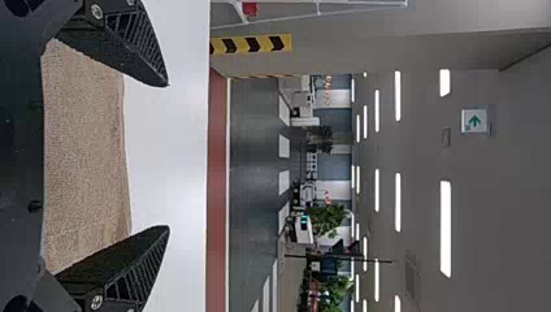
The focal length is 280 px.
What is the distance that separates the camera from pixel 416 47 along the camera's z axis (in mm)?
2193

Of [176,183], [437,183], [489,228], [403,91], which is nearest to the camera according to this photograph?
[176,183]

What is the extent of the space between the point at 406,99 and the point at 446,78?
194.8cm

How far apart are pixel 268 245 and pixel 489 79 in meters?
4.37

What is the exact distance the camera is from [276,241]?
249.68 inches

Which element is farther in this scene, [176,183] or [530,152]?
[530,152]

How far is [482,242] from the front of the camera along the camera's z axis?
2.92 m

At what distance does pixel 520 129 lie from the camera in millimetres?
2377

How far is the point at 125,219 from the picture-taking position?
323mm

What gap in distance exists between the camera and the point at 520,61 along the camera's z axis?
2.37 m

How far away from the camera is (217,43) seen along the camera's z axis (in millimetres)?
2233

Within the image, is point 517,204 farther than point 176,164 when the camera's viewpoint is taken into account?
Yes

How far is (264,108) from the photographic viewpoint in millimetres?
5332

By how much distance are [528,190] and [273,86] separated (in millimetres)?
4861

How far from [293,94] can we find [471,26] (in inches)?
262.20

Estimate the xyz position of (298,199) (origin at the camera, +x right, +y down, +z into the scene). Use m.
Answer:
(0.651, 1.575, 9.951)

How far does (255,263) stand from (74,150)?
181.42 inches

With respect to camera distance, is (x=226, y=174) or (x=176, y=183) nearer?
(x=176, y=183)

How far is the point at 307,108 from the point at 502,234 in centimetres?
713.1

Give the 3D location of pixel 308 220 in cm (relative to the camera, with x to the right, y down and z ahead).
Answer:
(76.7, 174.0, 749.5)

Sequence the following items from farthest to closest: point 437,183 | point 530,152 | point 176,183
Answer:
point 437,183, point 530,152, point 176,183

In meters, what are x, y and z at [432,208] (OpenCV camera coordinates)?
(2.348, 0.830, 4.324)

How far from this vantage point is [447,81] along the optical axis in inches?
147.87
